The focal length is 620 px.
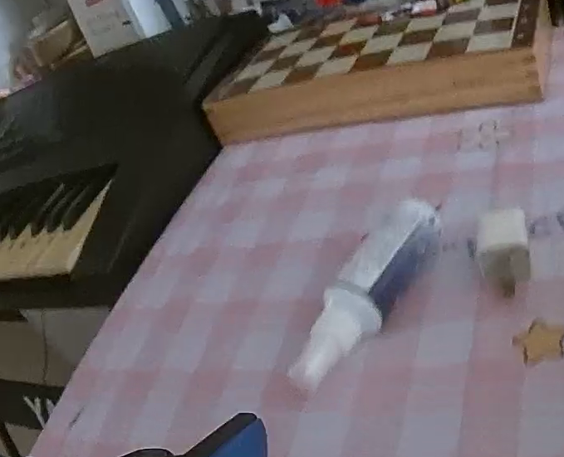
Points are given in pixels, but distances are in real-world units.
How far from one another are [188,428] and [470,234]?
0.607 feet

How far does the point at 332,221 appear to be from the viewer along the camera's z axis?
39.4 centimetres

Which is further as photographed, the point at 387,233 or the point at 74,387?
the point at 74,387

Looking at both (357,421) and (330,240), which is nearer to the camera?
(357,421)

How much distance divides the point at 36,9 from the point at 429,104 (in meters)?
0.888

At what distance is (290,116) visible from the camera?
50.2 cm

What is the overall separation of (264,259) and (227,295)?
3.4 cm

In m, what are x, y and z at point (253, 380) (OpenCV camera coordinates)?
(-0.016, 0.078, 0.316)

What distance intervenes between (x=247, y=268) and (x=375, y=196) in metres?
0.095

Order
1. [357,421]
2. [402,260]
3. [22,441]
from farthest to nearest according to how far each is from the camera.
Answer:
[22,441] → [402,260] → [357,421]

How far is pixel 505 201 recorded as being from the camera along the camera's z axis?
1.118ft

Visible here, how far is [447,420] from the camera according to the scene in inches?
9.73

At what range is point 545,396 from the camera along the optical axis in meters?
0.235

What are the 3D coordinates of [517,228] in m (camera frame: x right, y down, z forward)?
(0.113, -0.001, 0.284)

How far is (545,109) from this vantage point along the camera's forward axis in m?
0.399

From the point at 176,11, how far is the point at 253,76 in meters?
0.320

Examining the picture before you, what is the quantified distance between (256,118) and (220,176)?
2.24 inches

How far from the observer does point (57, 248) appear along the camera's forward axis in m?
0.512

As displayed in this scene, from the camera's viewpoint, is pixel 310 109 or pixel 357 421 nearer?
pixel 357 421

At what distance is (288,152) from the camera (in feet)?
1.621

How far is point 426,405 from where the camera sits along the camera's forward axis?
0.258m

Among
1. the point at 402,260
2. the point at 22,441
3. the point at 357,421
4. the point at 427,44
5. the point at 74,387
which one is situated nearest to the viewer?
the point at 357,421

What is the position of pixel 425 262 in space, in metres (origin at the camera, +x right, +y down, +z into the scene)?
(0.078, 0.018, 0.330)
